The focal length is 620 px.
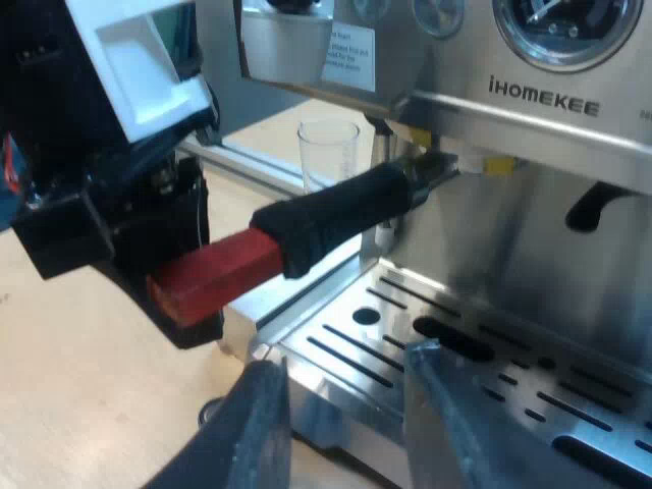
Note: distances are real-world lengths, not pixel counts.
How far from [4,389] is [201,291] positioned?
0.978 feet

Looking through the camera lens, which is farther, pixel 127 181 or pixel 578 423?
pixel 578 423

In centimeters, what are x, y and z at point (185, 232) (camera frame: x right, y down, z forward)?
(-5.7, -0.9, 23.7)

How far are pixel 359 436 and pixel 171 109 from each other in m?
0.218

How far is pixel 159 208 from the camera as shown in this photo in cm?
22.3

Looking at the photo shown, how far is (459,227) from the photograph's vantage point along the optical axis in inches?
15.97

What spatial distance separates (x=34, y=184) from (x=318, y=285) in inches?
10.72

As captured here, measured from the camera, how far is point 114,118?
203mm

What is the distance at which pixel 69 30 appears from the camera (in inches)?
7.53

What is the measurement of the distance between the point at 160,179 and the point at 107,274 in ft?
0.141

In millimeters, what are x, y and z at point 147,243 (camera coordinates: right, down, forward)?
(-70, -4, 233)

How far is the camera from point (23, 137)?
210 millimetres

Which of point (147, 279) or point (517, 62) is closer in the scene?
point (517, 62)

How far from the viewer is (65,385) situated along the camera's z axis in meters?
0.448

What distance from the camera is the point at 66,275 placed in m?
0.554

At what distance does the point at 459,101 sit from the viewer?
0.236 m

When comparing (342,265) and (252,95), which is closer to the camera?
(342,265)
